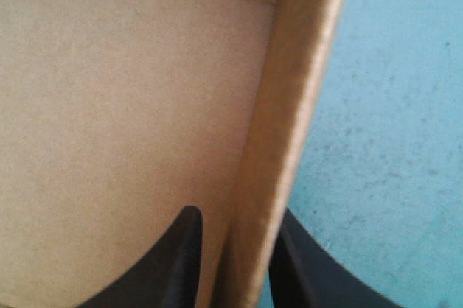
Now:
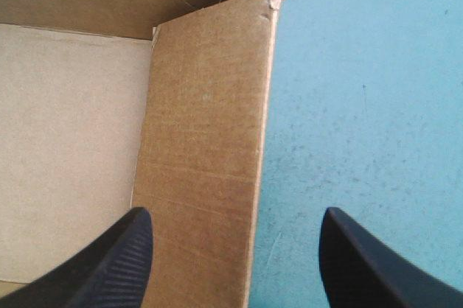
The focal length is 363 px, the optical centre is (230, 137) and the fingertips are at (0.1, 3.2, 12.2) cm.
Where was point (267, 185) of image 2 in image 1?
[310, 181]
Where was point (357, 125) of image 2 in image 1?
[438, 98]
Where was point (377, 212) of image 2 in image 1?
[460, 214]
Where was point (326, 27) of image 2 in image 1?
out of view
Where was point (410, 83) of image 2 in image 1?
out of view
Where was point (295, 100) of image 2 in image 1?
[350, 66]
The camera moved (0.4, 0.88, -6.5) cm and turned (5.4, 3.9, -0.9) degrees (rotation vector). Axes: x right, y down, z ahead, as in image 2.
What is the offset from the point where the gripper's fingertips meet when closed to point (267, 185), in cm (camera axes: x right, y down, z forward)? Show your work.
Same point in image 1: (310, 181)
Lens distortion: small
Corrected for the turn = (310, 181) rotated by (-5.4, -3.9, 0.9) degrees = (285, 217)
Disparity in y = 217 - 185 = 32 px
Pixels from centre = 217 - 137 = 80 px
Depth = (focal length × move down - pixels from centre × move ahead) / disparity = (363 × 0.88 - 80 × (-6.5)) / 32 = (319.44 - (-520)) / 32 = 839.44 / 32 = 26.2 cm
Right of the camera = (x - centre x) × depth / focal length = (267 - 230) × 26.2 / 363 = 2.7 cm
Down from the camera = (y - centre y) × depth / focal length = (185 - 137) × 26.2 / 363 = 3.5 cm
From the fingertips = (right, down, depth) - fingertips = (2.7, 3.5, 26.2) - (0.1, 3.2, 12.2) = (2.6, 0.3, 14.0) cm
Between the fingers? no
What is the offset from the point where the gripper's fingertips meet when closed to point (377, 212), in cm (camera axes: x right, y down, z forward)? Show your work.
Same point in image 1: (460, 214)
Lens distortion: small
Corrected for the turn = (460, 214) rotated by (-5.4, -3.9, 0.9) degrees = (430, 250)
Disparity in x = 430 - 377 = 53 px
Pixels from centre = 430 - 230 = 200 px
Depth = (focal length × move right - pixels from centre × move ahead) / disparity = (363 × 0.4 - 200 × (-6.5)) / 53 = (145.2 - (-1300)) / 53 = 1445.2 / 53 = 27.3 cm
Right of the camera ≈ 10.8 cm
Down from the camera ≈ 5.6 cm
From the fingertips = (right, down, depth) - fingertips = (10.8, 5.6, 27.3) - (0.1, 3.2, 12.2) = (10.7, 2.4, 15.1) cm
Between the fingers? no
